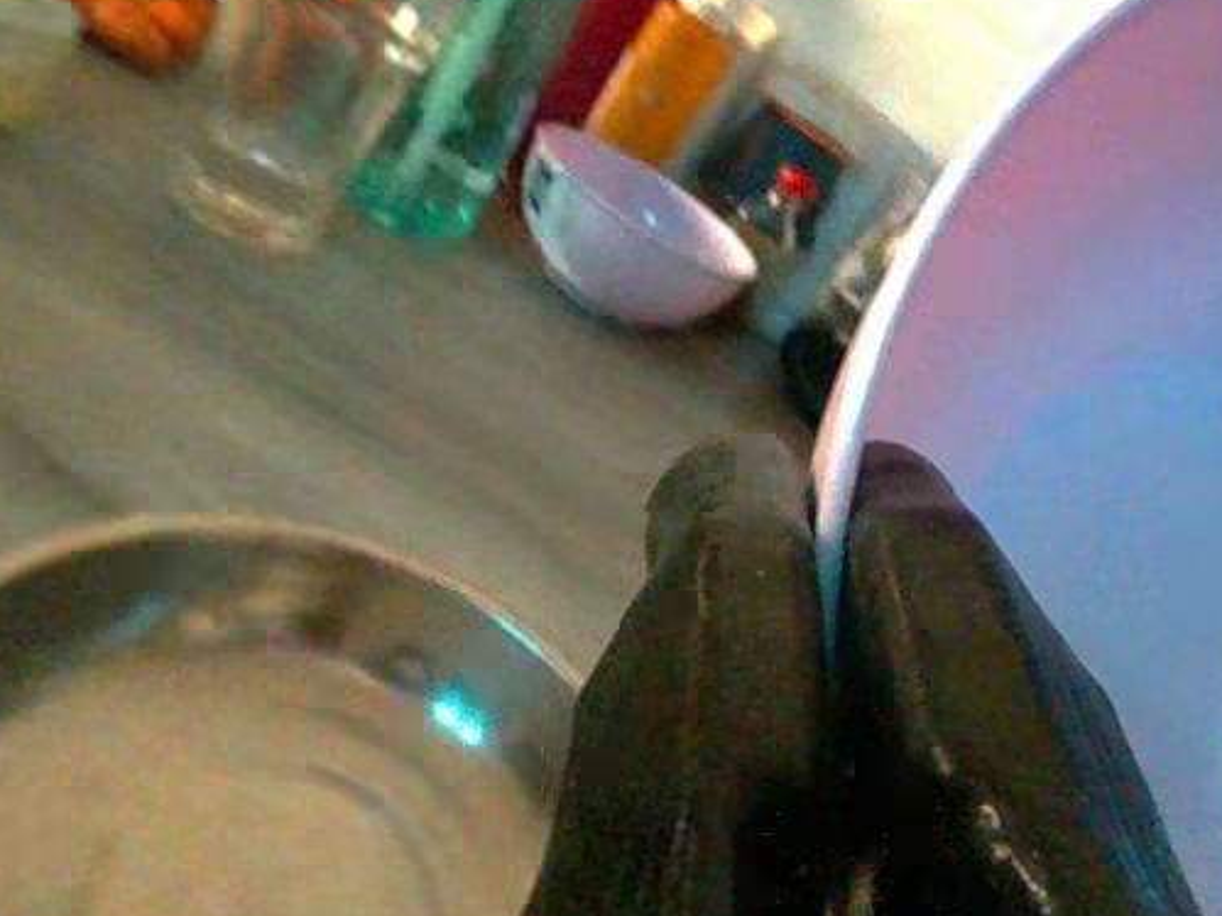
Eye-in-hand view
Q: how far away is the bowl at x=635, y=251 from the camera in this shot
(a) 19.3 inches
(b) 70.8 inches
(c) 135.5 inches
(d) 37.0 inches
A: a
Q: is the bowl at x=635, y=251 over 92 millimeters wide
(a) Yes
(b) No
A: a
